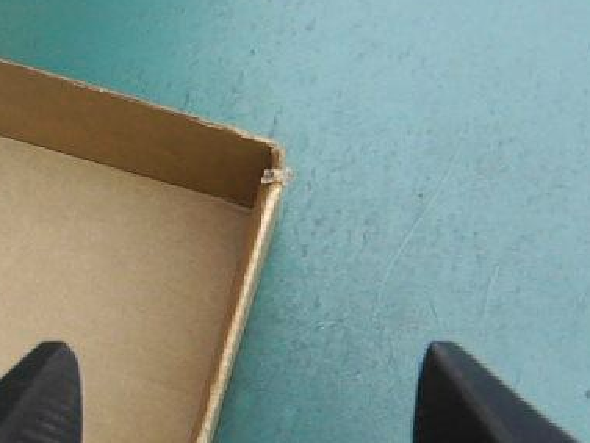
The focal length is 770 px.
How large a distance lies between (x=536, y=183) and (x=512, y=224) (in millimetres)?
24

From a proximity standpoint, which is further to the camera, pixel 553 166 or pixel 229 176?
pixel 553 166

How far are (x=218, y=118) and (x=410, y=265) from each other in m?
0.117

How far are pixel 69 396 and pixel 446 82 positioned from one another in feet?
1.025

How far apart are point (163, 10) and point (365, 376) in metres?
0.206

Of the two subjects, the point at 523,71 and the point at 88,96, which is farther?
the point at 523,71

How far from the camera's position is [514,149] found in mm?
385

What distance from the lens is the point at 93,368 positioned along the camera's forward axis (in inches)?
13.77

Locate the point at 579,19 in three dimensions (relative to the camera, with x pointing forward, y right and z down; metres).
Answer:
(0.401, 0.142, -0.102)

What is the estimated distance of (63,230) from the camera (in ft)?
1.186

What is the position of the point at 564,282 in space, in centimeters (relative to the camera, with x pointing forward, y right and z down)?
(37.4, 12.4, 2.8)

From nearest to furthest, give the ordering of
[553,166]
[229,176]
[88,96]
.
1. [88,96]
2. [229,176]
3. [553,166]

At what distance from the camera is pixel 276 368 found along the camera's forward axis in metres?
0.357

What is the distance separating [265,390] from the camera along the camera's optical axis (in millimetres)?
355

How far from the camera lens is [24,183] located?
0.364 m

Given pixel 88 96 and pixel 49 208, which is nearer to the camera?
pixel 88 96

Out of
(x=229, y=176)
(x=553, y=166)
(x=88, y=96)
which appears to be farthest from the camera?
(x=553, y=166)

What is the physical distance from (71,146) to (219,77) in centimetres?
8.2

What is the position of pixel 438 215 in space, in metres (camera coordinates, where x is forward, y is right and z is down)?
(0.376, 0.068, -0.003)

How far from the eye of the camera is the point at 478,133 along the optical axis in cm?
38.6

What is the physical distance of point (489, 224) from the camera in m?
0.377

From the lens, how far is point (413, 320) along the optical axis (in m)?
0.366

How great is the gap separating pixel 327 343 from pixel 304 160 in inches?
3.47
